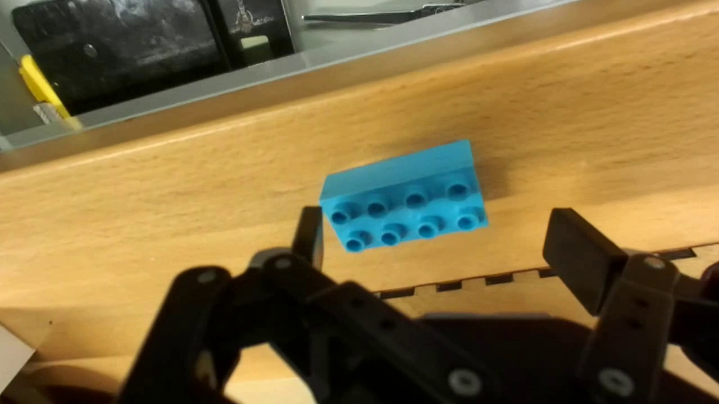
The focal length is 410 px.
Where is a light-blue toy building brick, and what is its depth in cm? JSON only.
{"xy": [402, 193], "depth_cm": 16.4}
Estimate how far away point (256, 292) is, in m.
0.111
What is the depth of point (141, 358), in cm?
8.0
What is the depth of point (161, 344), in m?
0.083
